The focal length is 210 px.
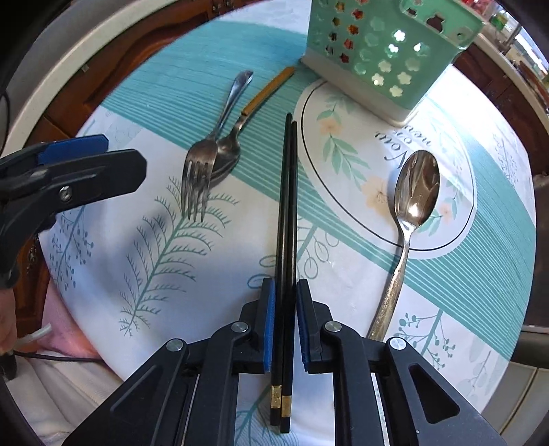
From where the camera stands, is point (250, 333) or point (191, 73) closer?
point (250, 333)

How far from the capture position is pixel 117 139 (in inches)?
5.73

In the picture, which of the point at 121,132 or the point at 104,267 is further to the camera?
the point at 121,132

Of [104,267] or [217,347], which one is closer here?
[217,347]

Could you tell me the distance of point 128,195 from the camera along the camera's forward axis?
0.14 metres

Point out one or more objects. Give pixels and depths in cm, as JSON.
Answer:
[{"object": "printed circle", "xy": [460, 219], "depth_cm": 14.3}, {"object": "large steel spoon", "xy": [413, 195], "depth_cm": 12.6}]

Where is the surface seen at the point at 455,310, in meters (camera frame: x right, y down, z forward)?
(0.149, 0.064, 0.129)

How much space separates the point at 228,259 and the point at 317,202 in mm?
69

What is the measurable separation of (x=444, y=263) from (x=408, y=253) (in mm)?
43

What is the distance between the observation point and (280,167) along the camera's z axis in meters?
0.14

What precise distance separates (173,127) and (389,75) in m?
0.18

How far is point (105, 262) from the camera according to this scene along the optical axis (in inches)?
4.96

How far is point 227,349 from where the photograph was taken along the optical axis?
6.5 centimetres

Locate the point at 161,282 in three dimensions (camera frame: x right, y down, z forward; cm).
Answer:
(-8.4, 3.2, 12.6)

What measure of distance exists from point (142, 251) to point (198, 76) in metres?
0.18

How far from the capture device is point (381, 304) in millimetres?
129

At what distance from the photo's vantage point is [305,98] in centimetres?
15.6

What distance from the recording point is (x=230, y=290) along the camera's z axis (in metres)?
0.13
